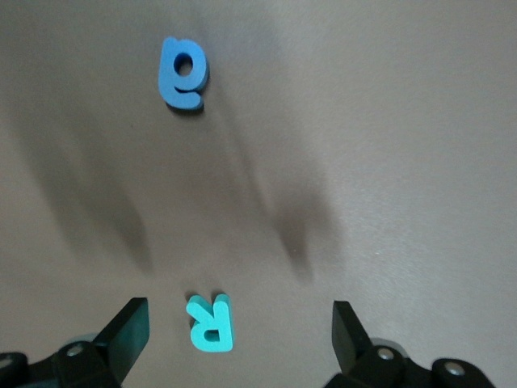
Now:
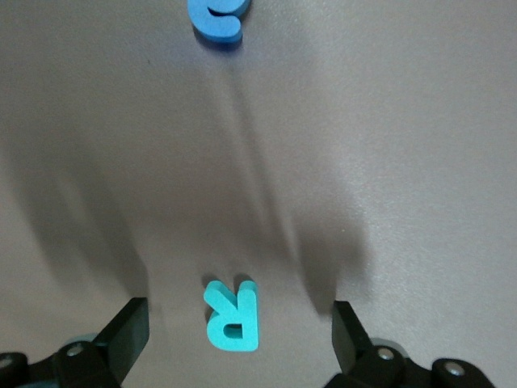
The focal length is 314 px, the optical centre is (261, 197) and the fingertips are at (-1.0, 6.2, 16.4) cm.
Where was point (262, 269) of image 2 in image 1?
[233, 283]
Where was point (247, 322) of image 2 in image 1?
[222, 328]
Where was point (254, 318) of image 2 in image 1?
[228, 324]
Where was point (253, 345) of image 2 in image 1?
[229, 346]
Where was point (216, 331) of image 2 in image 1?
[198, 337]
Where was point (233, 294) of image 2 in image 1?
[210, 306]
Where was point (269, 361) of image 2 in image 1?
[244, 359]
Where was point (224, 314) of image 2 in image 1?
[204, 322]
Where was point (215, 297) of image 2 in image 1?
[195, 309]
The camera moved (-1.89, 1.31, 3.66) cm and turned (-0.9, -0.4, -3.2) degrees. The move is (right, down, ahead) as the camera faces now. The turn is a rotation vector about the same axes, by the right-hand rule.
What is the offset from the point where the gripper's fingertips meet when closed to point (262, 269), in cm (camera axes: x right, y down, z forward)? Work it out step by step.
Match in image 1: (233, 283)
Lens distortion: small
Without the rotation = (233, 283) rotated by (0.9, 0.4, 3.2) degrees = (231, 276)
Parallax in x = 231 - 262 = -31 px
Pixels from centre = 231 - 261 = -30 px
Depth = (focal length × move right - pixels from centre × move ahead) / parallax = (314 × (-1.89) - (-30) × 3.66) / (-31) = (-593.46 - (-109.8)) / (-31) = -483.66 / (-31) = 15.6 cm
Right of the camera = (x - centre x) × depth / focal length = (262 - 261) × 15.6 / 314 = 0.0 cm
Down from the camera = (y - centre y) × depth / focal length = (269 - 197) × 15.6 / 314 = 3.6 cm
Offset = (right, down, depth) - fingertips = (0.0, 3.6, 15.6) - (-1.0, 6.2, 16.4) = (1.0, -2.6, -0.8) cm
If I closed now, would that point be between the fingertips? no
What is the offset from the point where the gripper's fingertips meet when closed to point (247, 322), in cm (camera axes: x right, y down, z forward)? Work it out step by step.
Match in image 1: (222, 328)
Lens distortion: small
Without the rotation = (222, 328) rotated by (0.9, 0.4, 3.2) degrees = (217, 320)
Parallax in x = 217 - 247 = -30 px
Pixels from centre = 217 - 261 = -44 px
Depth = (focal length × move right - pixels from centre × move ahead) / parallax = (314 × (-1.89) - (-44) × 3.66) / (-30) = (-593.46 - (-161.04)) / (-30) = -432.42 / (-30) = 14.4 cm
Right of the camera = (x - centre x) × depth / focal length = (247 - 261) × 14.4 / 314 = -0.6 cm
Down from the camera = (y - centre y) × depth / focal length = (322 - 197) × 14.4 / 314 = 5.7 cm
Offset = (right, down, depth) - fingertips = (-0.6, 5.7, 14.4) - (-1.0, 6.2, 16.4) = (0.4, -0.5, -2.0) cm
If I closed now, would that point be between the fingertips? yes
